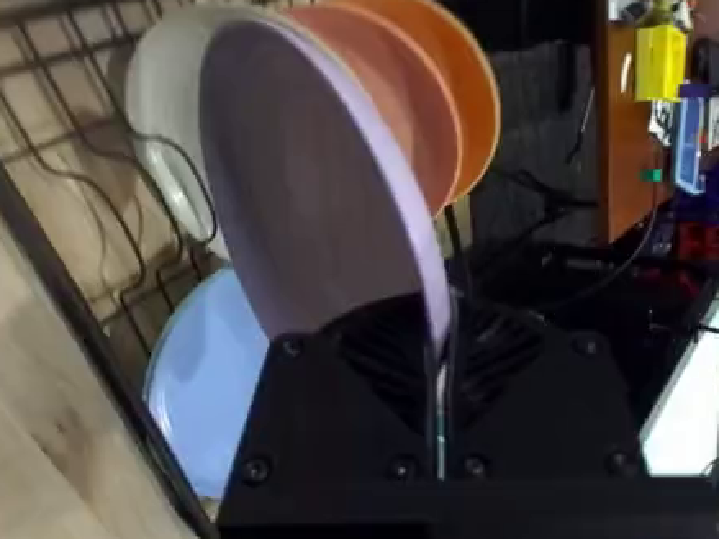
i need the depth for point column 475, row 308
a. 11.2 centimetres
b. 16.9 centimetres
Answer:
b.
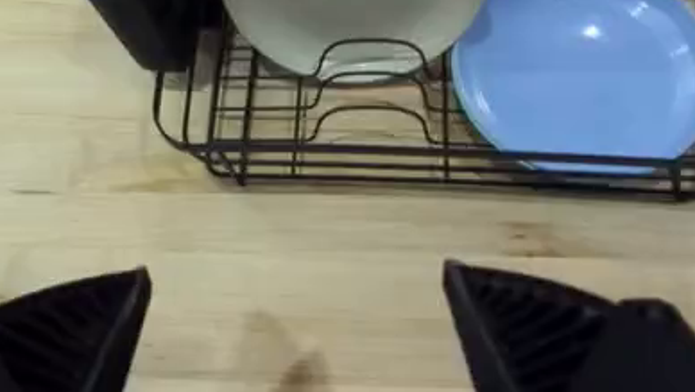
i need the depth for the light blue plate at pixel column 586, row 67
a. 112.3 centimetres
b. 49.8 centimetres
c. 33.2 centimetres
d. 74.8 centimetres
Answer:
b.
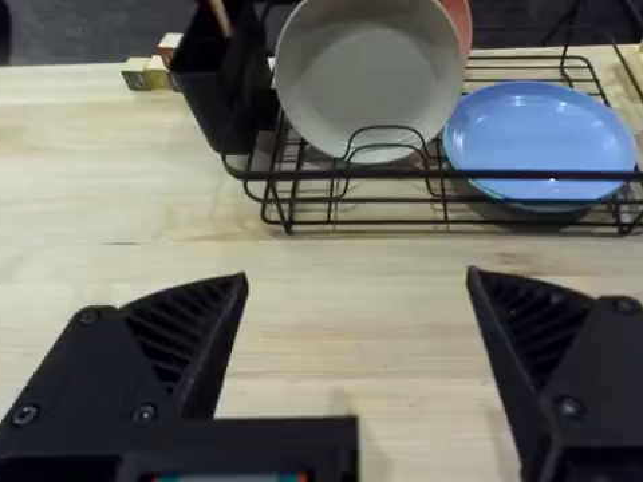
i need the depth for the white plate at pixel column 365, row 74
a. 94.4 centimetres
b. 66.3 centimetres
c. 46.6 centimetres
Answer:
c.
